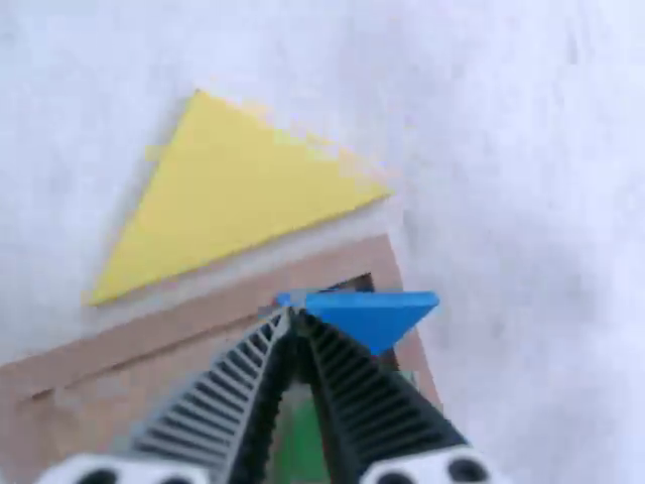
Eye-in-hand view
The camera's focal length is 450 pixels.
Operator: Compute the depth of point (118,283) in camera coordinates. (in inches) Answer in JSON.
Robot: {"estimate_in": 5.1}
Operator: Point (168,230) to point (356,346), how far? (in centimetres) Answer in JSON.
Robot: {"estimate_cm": 6.5}
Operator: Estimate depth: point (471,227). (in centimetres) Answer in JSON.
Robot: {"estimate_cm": 16.0}
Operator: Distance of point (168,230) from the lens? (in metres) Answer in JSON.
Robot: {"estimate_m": 0.131}
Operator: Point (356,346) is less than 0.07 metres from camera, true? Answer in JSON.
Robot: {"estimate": false}
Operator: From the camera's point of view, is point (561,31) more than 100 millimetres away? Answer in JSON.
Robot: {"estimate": true}
